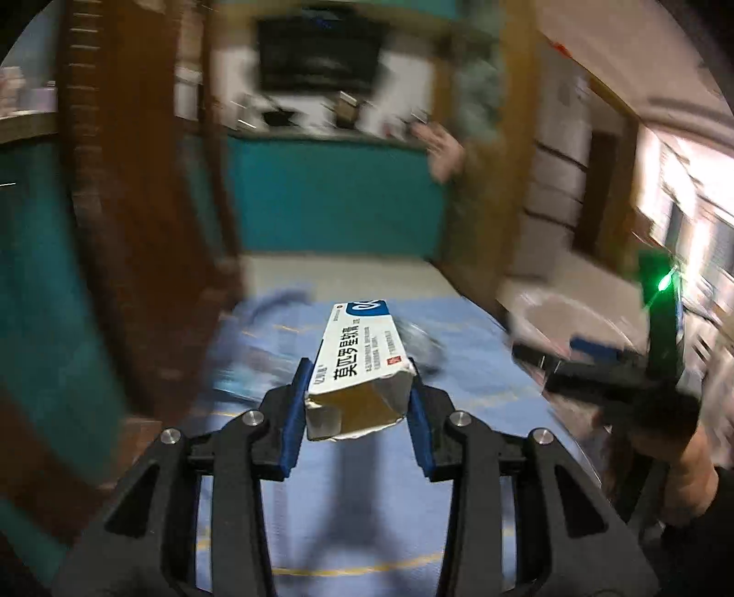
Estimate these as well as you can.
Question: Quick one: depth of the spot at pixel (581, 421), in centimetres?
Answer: roughly 29.0 centimetres

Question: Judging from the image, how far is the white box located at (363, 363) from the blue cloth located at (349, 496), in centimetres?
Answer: roughly 16.2 centimetres

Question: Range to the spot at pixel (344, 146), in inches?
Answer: roughly 57.6 inches

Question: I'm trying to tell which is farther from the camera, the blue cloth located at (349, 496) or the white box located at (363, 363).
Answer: the blue cloth

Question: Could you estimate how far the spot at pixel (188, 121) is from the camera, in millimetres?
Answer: roughly 216 millimetres

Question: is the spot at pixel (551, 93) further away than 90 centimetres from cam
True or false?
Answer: true

